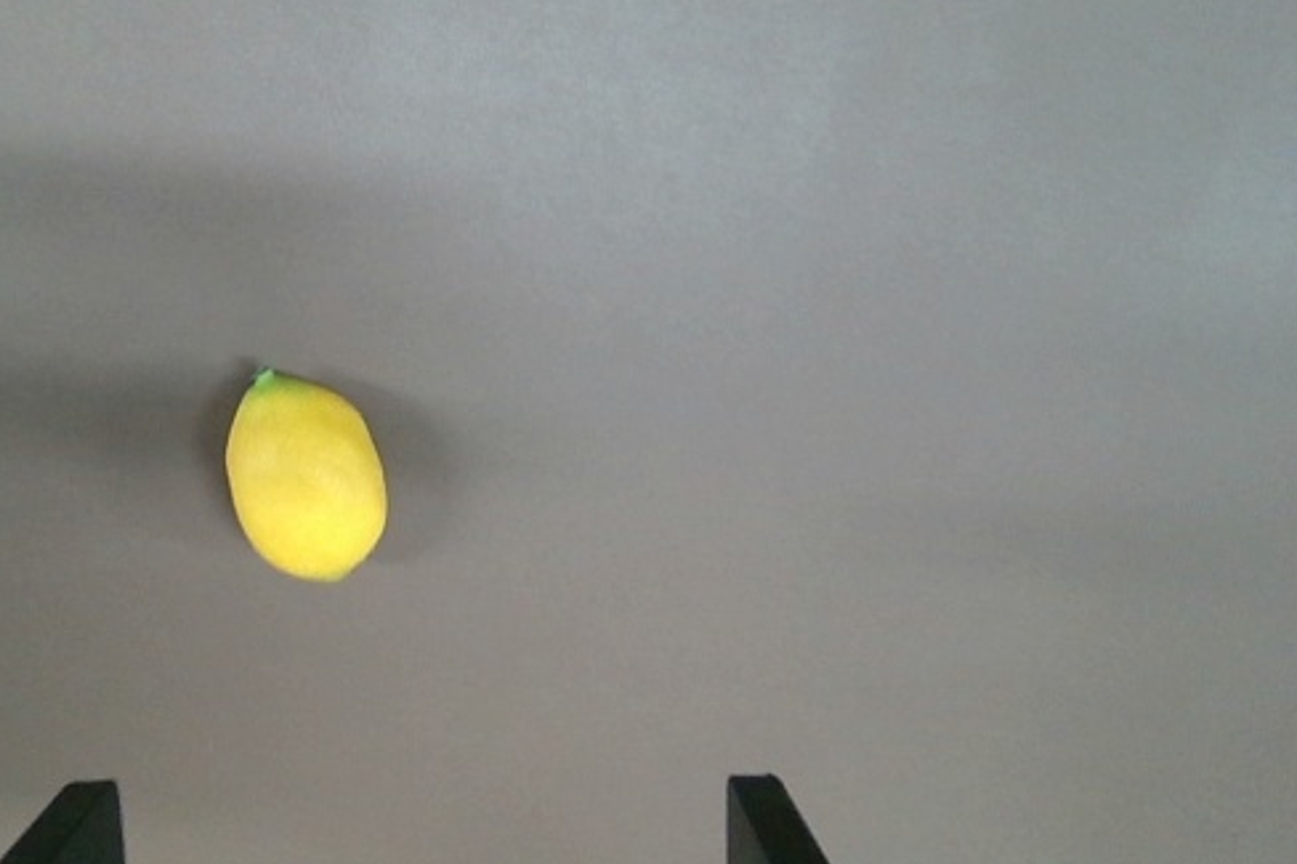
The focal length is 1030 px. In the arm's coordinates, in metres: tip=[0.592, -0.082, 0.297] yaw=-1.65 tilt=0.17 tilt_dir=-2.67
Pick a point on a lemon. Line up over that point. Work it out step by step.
Lemon: at (309, 493)
Where the gripper would land: (403, 384)
Error right in the image: about -0.038 m
Error up in the image: about -0.030 m
Image right, in the arm's axes = (cos(yaw), sin(yaw)) = (cos(-1.65), sin(-1.65)) = (-0.079, -0.997)
Image up, in the arm's axes = (-sin(yaw), cos(yaw)) = (0.997, -0.079)
Move = error right * image right + error up * image up = -0.038 * (-0.079, -0.997) + (-0.030) * (0.997, -0.079) = (-0.027, 0.040) m
New position = tip + move = (0.592, -0.082) + (-0.027, 0.040) = (0.565, -0.042) m
Distance to move = sqrt((-0.027)^2 + 0.040^2) = 0.048 m
Lined up to begin with (within 0.02 m)? 0.048 >= 0.02, so no
